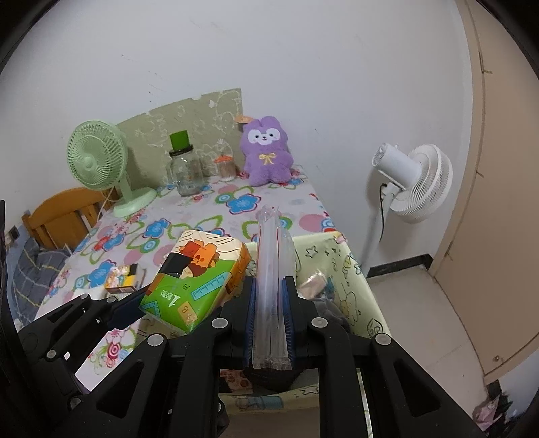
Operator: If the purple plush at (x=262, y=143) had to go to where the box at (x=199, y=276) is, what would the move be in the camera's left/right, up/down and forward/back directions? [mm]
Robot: left by 29; down by 264; back by 405
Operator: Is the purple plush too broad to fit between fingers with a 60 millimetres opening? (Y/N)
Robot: Y
